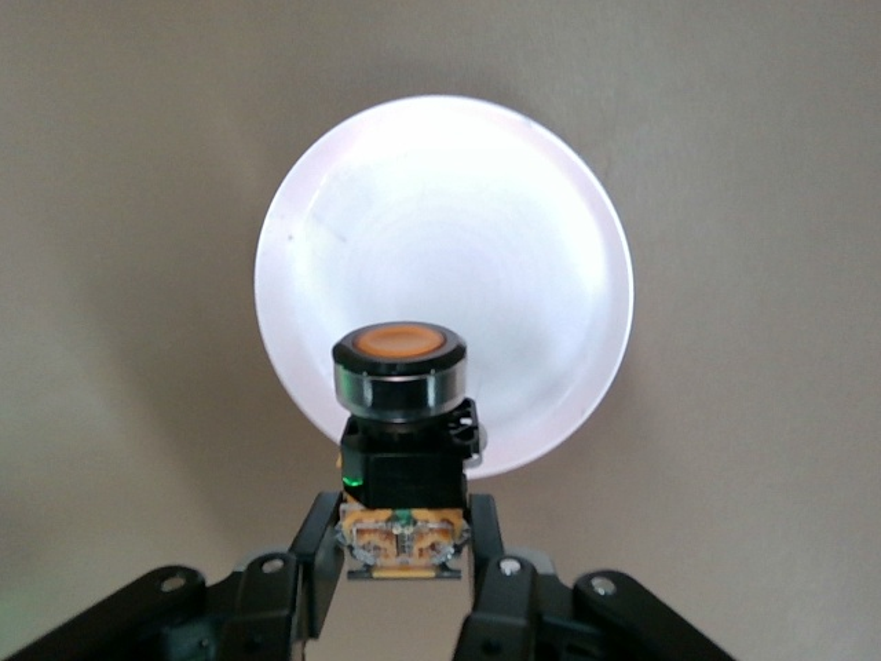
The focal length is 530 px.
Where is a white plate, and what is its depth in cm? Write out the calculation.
Position in the image: (438, 210)
Edges: (262, 230), (628, 330)
Size in the image = sqrt((628 - 262)^2 + (330 - 230)^2) = 379 px
Real size: about 18.6 cm
Depth = focal length * real size / size in the image = 530 * 18.6 / 379 = 26.0 cm
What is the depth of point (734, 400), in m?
0.26
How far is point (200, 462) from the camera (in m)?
0.33
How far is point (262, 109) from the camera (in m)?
0.27
